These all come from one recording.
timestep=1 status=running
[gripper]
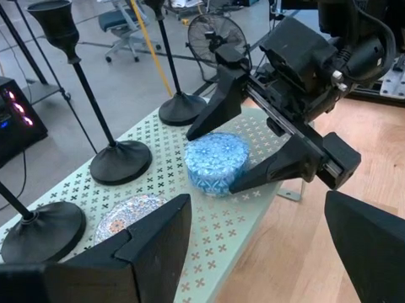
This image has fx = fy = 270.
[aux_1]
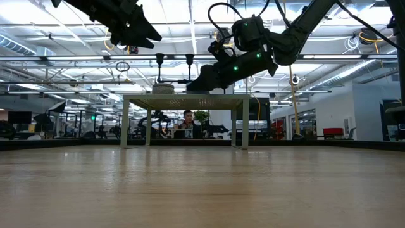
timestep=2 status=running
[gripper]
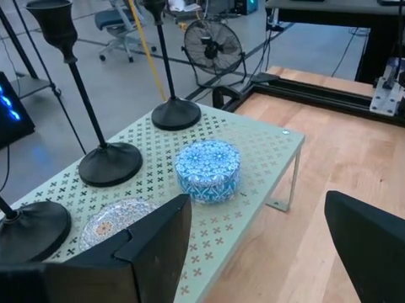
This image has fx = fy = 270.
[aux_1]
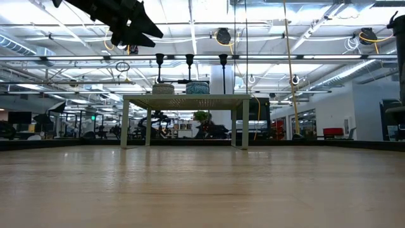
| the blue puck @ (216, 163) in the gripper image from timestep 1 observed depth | 0.24 m. |
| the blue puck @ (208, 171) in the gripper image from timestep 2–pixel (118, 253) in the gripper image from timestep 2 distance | 0.18 m. |
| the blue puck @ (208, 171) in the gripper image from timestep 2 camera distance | 0.25 m. |
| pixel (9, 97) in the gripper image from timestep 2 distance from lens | 2.07 m. |
